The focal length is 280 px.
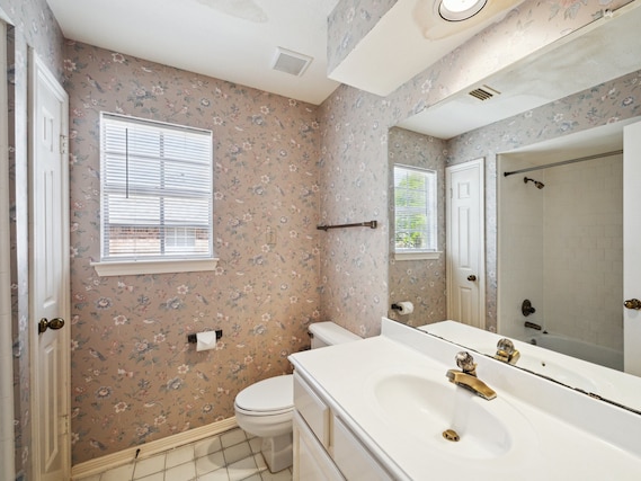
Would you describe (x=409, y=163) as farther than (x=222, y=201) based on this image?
No

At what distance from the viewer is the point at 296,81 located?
1.91m

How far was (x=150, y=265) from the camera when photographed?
172cm

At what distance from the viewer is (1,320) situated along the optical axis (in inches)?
41.0

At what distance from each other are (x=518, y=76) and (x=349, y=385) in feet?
3.88

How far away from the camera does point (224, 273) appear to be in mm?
1923

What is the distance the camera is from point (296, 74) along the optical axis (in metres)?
1.82

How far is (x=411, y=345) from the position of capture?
4.17 ft

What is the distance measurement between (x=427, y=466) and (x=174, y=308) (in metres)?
1.67

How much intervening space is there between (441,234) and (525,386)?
1.94 ft

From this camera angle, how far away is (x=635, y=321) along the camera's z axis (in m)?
0.64

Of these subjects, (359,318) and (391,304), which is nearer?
(391,304)

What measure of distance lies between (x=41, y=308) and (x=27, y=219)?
0.40 metres

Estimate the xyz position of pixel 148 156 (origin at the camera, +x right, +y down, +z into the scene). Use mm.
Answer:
(-1068, -525, 1781)

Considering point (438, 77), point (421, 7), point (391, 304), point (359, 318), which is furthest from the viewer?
point (359, 318)

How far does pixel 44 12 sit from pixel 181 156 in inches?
31.4

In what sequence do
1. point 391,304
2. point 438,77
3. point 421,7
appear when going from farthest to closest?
point 391,304
point 438,77
point 421,7

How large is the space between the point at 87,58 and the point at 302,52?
3.93 ft

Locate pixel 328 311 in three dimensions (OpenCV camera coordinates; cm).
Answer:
(7, 55, 214)

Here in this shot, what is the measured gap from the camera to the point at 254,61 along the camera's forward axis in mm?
1709

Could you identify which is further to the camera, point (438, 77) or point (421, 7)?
point (438, 77)

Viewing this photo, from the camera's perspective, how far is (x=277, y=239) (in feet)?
6.87

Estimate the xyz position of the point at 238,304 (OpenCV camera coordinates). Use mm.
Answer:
(-569, 450, 1963)
